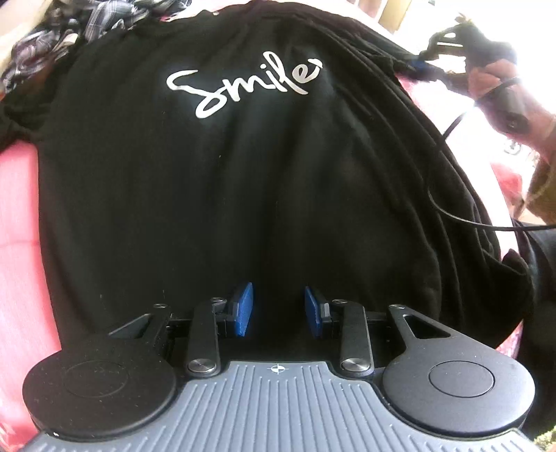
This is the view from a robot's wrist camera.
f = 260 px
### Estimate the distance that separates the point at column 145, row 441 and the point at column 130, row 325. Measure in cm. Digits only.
4.8

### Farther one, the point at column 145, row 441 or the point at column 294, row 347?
point at column 294, row 347

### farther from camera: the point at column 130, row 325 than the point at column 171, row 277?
nope

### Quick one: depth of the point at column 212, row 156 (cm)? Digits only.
18.1

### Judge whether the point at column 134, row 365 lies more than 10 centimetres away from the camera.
nope

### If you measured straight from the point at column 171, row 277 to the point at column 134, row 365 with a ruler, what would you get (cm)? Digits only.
9.2

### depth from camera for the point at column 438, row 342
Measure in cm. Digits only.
6.7

